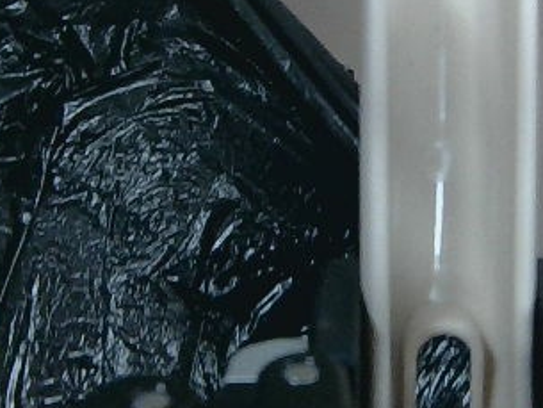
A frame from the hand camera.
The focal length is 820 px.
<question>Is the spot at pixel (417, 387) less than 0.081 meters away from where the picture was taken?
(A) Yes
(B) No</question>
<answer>B</answer>
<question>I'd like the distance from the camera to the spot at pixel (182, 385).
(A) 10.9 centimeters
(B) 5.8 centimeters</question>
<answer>A</answer>
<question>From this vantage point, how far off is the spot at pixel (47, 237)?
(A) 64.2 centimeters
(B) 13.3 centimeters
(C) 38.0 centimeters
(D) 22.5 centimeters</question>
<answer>C</answer>
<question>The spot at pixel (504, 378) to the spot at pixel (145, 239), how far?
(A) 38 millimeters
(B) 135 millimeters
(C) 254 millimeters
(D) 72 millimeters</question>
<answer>C</answer>
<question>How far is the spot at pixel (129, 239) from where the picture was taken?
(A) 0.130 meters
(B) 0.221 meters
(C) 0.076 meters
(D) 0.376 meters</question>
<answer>D</answer>
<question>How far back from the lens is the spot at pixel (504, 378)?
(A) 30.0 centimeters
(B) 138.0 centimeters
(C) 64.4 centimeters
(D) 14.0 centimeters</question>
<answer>D</answer>
